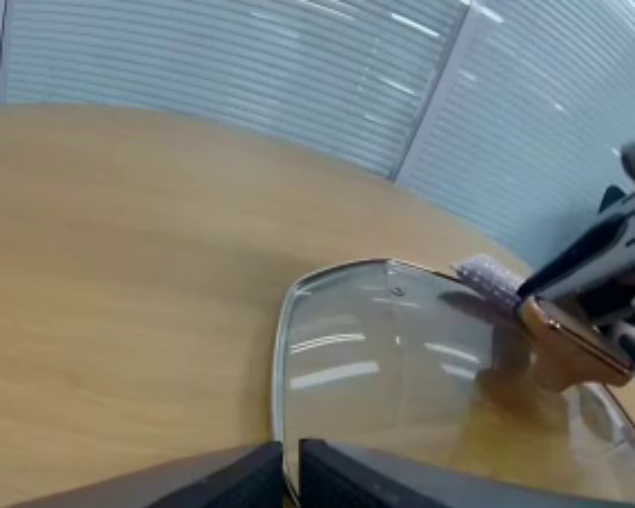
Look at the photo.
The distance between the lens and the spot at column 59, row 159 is 27.4 centimetres.
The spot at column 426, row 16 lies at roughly 63.7 centimetres from the camera.
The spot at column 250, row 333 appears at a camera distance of 16.8 centimetres.
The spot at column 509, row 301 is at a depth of 23.5 centimetres.
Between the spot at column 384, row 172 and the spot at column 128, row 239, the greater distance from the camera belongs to the spot at column 384, row 172.
